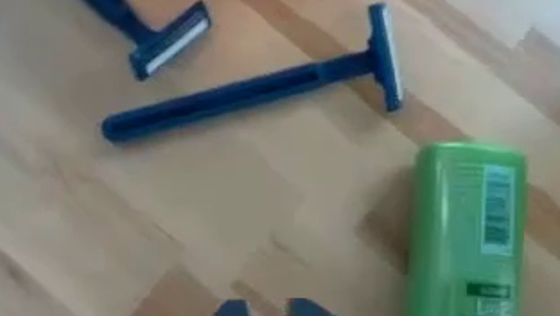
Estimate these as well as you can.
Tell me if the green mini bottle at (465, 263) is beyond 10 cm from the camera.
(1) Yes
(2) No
(1) Yes
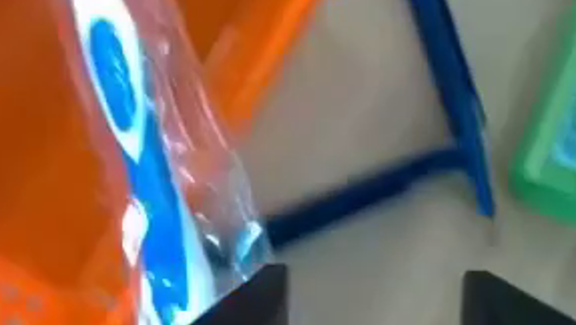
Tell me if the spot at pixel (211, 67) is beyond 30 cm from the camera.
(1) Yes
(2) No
(2) No
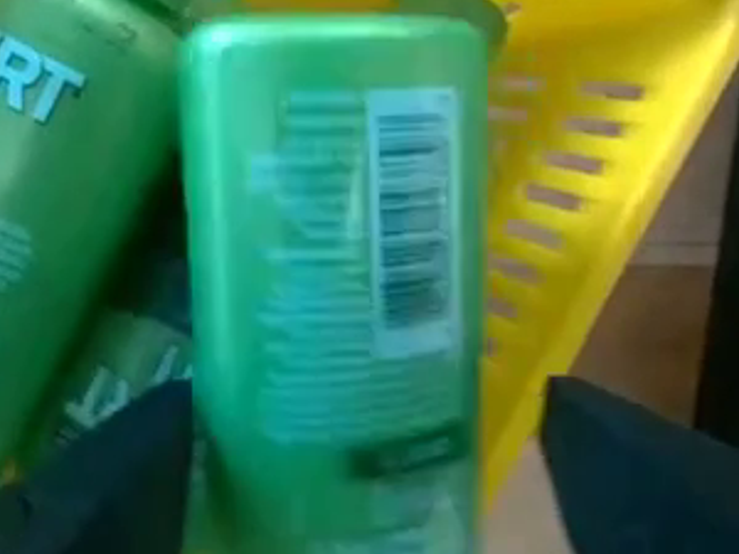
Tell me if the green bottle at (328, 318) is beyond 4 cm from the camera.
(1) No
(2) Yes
(2) Yes
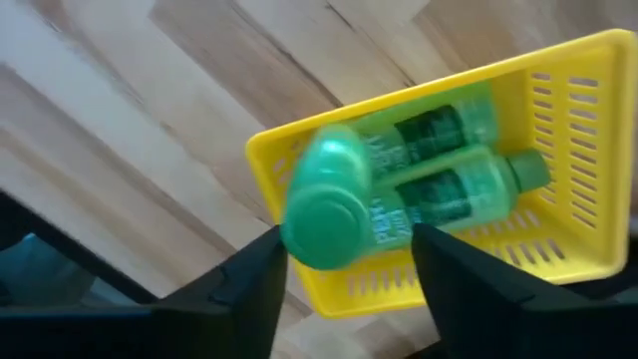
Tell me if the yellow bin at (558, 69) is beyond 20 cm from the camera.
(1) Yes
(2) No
(2) No
